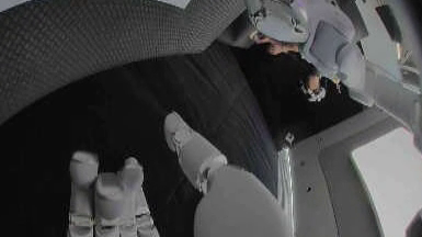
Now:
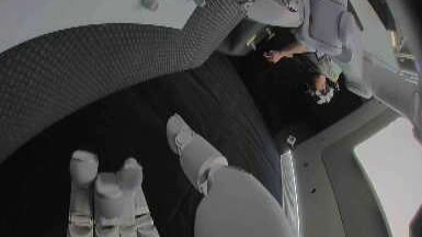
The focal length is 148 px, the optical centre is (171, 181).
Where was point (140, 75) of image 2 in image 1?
[140, 52]
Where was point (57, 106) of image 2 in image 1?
[53, 75]
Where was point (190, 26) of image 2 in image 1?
[192, 7]
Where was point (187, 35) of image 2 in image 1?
[190, 17]
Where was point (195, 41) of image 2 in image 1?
[197, 24]
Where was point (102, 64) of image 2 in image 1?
[101, 35]
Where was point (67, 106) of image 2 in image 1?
[63, 77]
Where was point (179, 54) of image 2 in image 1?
[180, 36]
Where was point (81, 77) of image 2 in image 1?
[79, 46]
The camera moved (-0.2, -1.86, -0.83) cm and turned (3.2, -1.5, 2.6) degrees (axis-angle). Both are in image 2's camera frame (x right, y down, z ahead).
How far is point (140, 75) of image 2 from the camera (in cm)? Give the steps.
In image 1: (140, 52)
Lens distortion: too large to triangulate
Depth by eye ~ 34.7 cm
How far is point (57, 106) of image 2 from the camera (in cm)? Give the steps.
In image 1: (53, 75)
Lens distortion: too large to triangulate
Depth by eye ~ 19.0 cm
